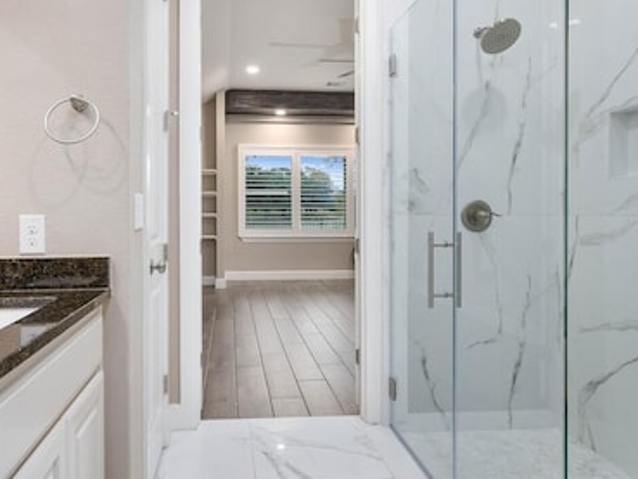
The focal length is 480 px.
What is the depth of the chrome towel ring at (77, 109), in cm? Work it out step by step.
Opposite edges: (43, 120), (101, 120)
Physical size ≈ 19.3 cm
Size in pixels = 101 - 43 = 58 px
Depth = focal length × physical size / size in pixels = 480 × 19.3 / 58 = 159.7 cm
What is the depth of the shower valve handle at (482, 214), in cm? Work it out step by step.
Opposite edges: (489, 204), (465, 229)
Physical size ≈ 14.8 cm
Size in pixels = √((489 - 465)² + (229 - 204)²) = 35 px
Depth = focal length × physical size / size in pixels = 480 × 14.8 / 35 = 203.0 cm
